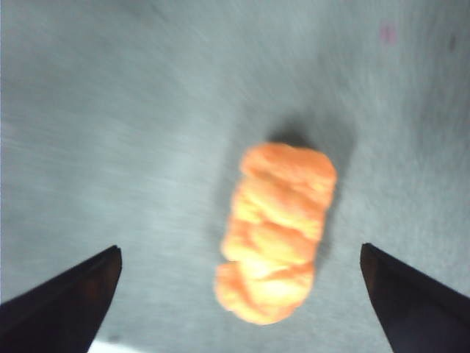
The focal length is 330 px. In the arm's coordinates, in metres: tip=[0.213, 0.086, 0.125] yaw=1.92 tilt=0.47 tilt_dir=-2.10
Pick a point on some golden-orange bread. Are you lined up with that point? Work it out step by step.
Golden-orange bread: pixel (281, 200)
Where the gripper would land: (278, 226)
Offset right in the picture ≈ 0.001 m
Offset up in the picture ≈ 0.015 m
Picture right, in the arm's axes = (cos(yaw), sin(yaw)) = (cos(1.92), sin(1.92)) = (-0.342, 0.940)
Picture up, in the arm's axes = (-sin(yaw), cos(yaw)) = (-0.940, -0.342)
Move = offset right · picture right + offset up · picture up = 0.001 · (-0.342, 0.940) + 0.015 · (-0.940, -0.342) = (-0.014, -0.004) m
Target = tip + move = (0.213, 0.086) + (-0.014, -0.004) = (0.199, 0.082) m
Distance to move = √((-0.014)² + (-0.004)²) = 0.015 m
Lined up (within 0.02 m)? 0.015 < 0.02, so yes
